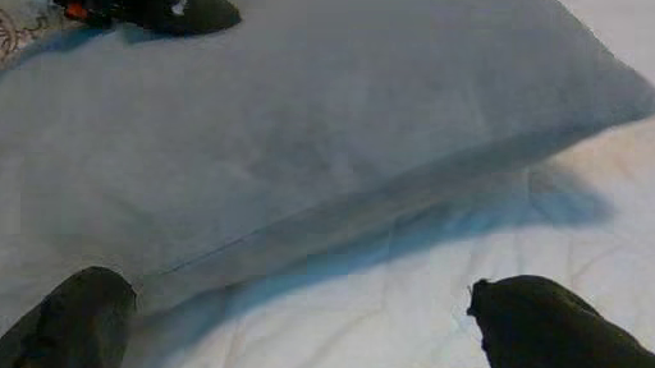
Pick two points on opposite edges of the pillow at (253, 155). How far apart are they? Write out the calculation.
Real size ≈ 13.5 cm
Opposite edges: (205, 37), (296, 260)
Size in the image = √((296 - 205)² + (260 - 37)²) = 241 px
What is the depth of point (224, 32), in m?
0.29
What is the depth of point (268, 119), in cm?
26.3
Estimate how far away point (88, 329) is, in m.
0.08
